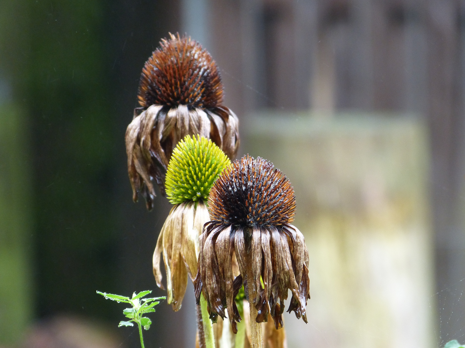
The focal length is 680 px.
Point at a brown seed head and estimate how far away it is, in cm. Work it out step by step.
Location: (252, 195)
Opposite edges: (210, 193), (294, 198)
Apparent span = √((294 - 210)² + (198 - 193)²) = 84 px
Real span ≈ 2.8 cm
Depth = focal length · real span / apparent span = 680 · 2.8 / 84 = 22.7 cm
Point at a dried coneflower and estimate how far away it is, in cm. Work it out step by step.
Location: (186, 211)
Opposite edges: (168, 302), (200, 138)
Apparent span = √((200 - 168)² + (302 - 138)²) = 167 px
Real span ≈ 6.1 cm
Depth = focal length · real span / apparent span = 680 · 6.1 / 167 = 24.8 cm
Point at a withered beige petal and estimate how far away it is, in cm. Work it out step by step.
Location: (177, 258)
Opposite edges: (177, 309), (178, 204)
Apparent span = √((178 - 177)² + (309 - 204)²) = 105 px
Real span ≈ 3.8 cm
Depth = focal length · real span / apparent span = 680 · 3.8 / 105 = 24.6 cm
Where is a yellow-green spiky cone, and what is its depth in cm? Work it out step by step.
Location: (194, 169)
Opposite edges: (172, 203), (211, 140)
Apparent span = √((211 - 172)² + (203 - 140)²) = 74 px
Real span ≈ 2.7 cm
Depth = focal length · real span / apparent span = 680 · 2.7 / 74 = 24.8 cm
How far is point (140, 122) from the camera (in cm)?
26.6
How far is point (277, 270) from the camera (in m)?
0.21
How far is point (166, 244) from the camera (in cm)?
24.6
